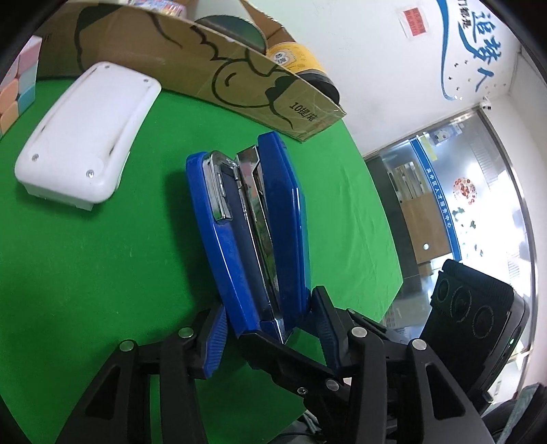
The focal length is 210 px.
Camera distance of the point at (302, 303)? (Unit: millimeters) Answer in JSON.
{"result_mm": 114}

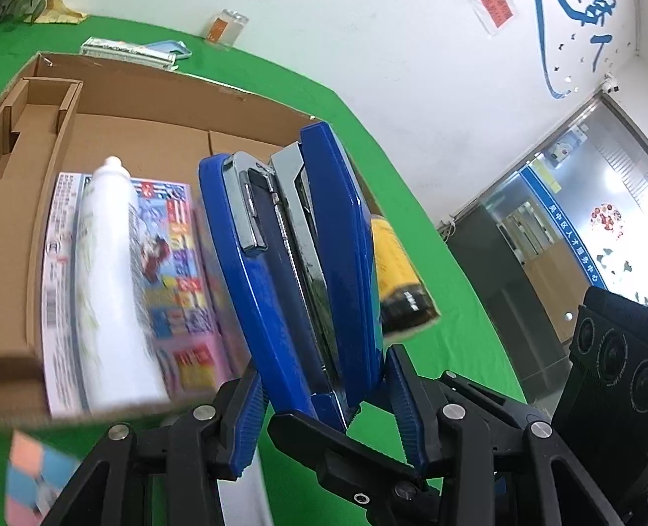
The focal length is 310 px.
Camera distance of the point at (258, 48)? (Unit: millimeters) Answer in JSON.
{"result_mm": 772}

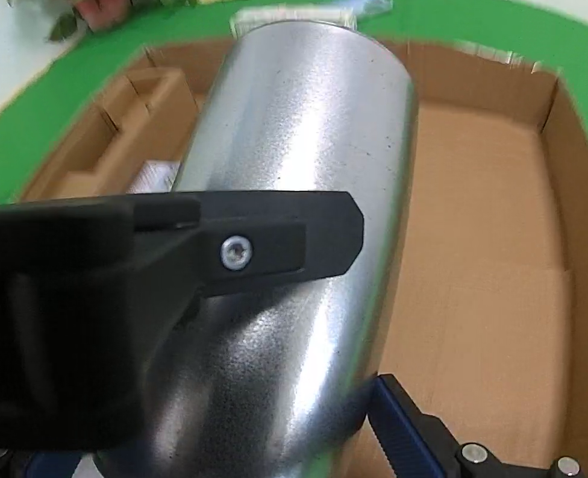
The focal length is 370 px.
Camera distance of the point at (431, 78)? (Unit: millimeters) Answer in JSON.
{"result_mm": 317}

